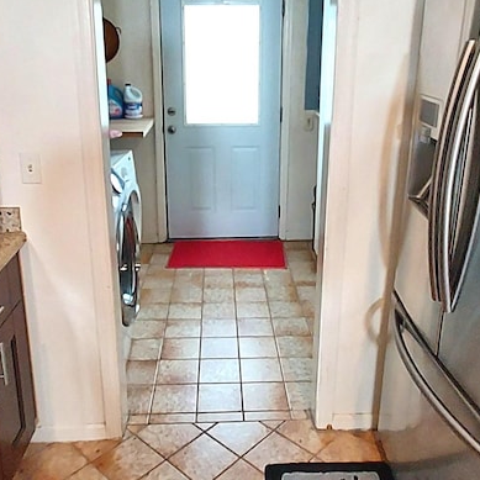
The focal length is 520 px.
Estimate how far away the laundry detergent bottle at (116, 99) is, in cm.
367.0
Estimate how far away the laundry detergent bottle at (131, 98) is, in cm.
370.3
